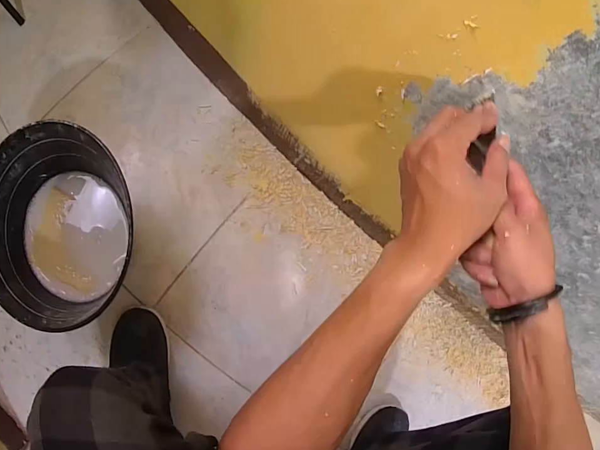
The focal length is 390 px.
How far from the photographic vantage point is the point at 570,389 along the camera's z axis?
24.5 cm

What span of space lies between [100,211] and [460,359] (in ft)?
4.68

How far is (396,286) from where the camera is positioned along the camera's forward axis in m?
0.26

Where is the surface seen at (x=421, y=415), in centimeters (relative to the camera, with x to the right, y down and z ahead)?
(22.3, 40.4, 70.7)

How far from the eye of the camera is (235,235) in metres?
0.67

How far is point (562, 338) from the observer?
0.25 m

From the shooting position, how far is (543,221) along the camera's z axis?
265 millimetres

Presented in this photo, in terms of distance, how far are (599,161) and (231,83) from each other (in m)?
0.59

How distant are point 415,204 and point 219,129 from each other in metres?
0.49

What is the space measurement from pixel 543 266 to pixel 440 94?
195 mm

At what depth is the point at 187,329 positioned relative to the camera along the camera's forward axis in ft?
2.05

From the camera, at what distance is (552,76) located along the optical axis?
0.786 ft

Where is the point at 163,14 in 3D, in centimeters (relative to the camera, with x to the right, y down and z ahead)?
(-30.9, -40.1, 66.6)

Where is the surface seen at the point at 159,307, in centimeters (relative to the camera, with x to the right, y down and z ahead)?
(-24.8, 14.1, 62.1)

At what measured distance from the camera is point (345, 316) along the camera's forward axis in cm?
28.0

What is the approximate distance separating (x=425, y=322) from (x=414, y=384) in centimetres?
13.7

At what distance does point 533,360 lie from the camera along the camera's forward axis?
26.1cm
